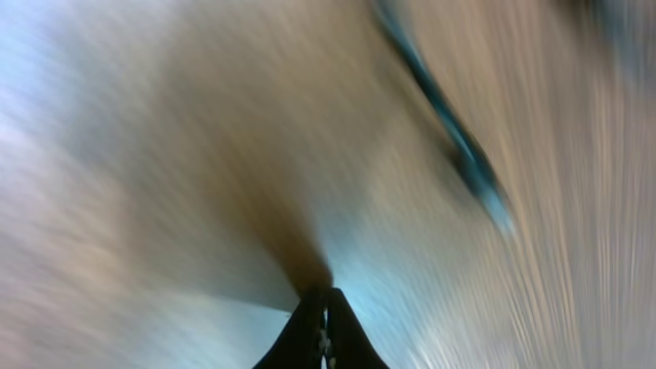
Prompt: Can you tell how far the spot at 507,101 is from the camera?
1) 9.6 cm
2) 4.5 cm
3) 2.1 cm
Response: 1

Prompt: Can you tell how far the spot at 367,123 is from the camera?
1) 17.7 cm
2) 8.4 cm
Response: 2

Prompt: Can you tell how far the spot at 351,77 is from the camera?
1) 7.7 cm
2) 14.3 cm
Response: 1

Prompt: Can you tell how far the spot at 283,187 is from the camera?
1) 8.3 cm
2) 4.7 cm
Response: 1

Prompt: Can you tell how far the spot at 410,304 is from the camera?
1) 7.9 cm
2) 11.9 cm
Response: 2

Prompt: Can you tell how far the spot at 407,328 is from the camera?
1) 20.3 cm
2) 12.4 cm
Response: 2

